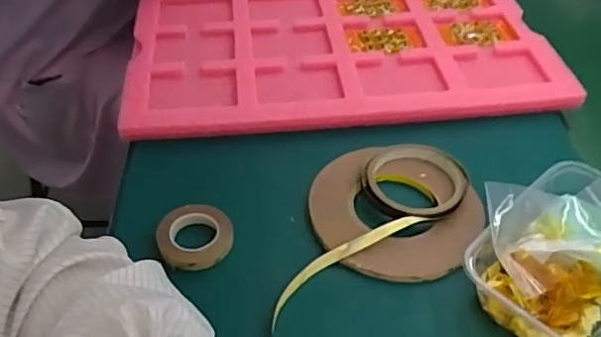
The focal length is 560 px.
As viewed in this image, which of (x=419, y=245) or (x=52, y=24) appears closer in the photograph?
(x=419, y=245)

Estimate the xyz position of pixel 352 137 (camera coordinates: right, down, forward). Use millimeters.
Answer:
(55, -33, 597)

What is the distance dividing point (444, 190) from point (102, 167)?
25.76 inches

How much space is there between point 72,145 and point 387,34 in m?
0.58

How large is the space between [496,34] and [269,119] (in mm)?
325

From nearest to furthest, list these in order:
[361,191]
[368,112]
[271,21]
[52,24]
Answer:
[361,191], [368,112], [271,21], [52,24]

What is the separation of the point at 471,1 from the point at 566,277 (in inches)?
18.46

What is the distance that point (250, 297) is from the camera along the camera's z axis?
0.44 metres

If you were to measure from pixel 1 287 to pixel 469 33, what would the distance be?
593 millimetres

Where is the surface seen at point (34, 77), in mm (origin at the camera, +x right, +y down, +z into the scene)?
(-437, -149, 928)

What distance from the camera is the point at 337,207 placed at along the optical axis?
50.5cm

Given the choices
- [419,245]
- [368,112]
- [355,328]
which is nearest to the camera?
[355,328]

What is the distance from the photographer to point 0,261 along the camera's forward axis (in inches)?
13.70

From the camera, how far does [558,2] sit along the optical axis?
0.85 m

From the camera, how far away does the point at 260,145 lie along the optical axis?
23.22 inches

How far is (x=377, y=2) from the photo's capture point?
0.78m

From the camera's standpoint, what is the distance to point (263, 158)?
57.5cm

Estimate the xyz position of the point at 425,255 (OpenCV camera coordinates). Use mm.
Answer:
(104, 72, 469)

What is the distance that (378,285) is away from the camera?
46.3 cm

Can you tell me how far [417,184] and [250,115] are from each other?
0.606ft

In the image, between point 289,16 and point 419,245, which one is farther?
point 289,16

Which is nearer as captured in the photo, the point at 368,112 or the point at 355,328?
the point at 355,328

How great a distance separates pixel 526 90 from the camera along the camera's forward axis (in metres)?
0.61
